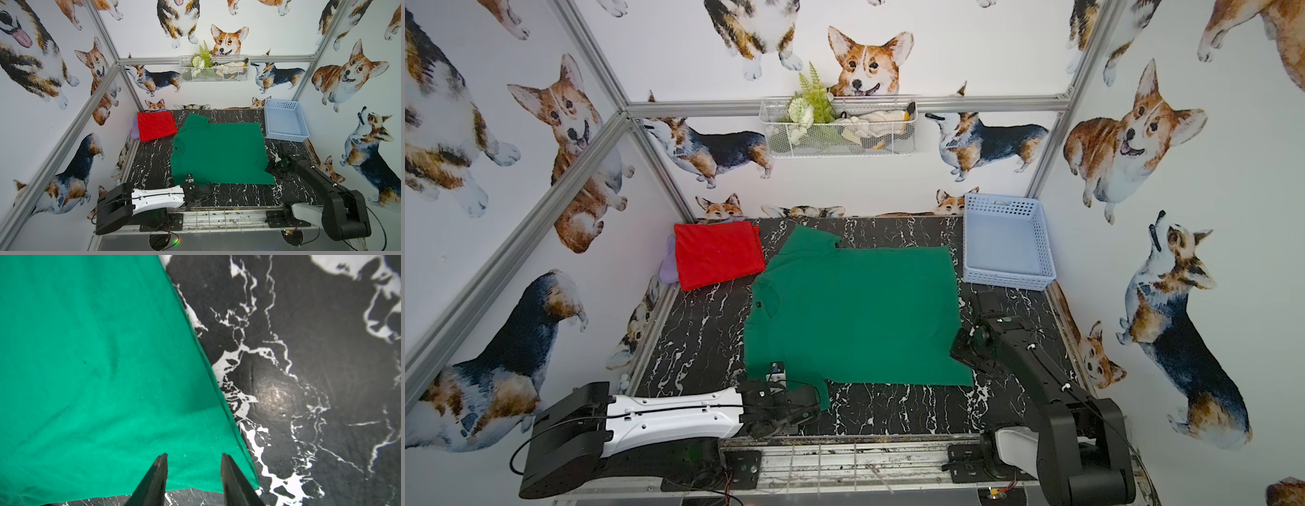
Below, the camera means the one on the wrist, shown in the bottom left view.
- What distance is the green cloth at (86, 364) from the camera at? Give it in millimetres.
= 134
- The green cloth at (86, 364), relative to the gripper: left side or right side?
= left
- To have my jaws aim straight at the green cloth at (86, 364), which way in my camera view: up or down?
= up
